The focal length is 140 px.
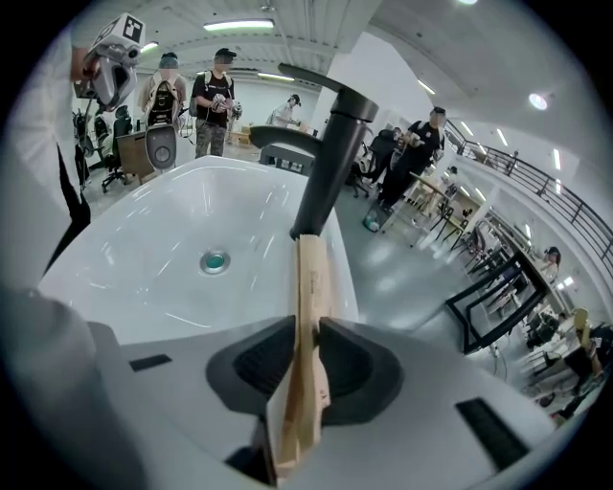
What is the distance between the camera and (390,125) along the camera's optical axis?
8.366 ft

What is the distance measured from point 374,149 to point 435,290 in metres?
2.130

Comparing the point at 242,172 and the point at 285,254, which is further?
the point at 242,172

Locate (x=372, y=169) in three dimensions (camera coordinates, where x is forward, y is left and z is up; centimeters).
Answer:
(195.7, -98.3, 113.7)

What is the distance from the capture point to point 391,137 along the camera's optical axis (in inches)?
66.81

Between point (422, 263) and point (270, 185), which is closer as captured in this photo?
point (270, 185)

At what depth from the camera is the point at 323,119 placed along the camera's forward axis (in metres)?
2.252

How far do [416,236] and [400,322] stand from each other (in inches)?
61.63

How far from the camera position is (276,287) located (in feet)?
0.464

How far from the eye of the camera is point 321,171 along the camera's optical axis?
14.4 cm

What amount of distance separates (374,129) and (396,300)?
3.608 meters

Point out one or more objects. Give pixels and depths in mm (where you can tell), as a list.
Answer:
- black faucet (330,163): 135 mm
- white sink (144,248)

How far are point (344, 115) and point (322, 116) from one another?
315.7cm

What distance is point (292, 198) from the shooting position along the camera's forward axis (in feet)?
0.965

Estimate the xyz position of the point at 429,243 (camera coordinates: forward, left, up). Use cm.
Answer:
(179.4, -182.8, 1.2)

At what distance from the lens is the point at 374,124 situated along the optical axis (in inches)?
99.91

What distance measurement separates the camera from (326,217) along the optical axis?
0.583 feet

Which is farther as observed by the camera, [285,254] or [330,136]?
[285,254]
